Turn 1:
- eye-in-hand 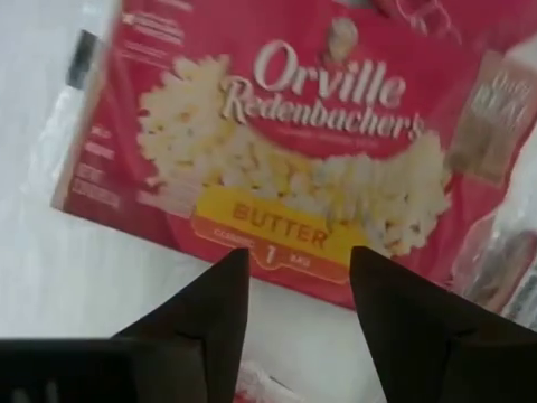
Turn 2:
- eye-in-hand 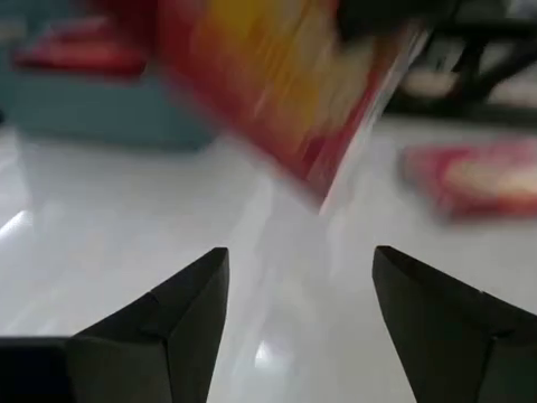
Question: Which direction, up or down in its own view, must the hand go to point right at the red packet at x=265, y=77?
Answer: Up

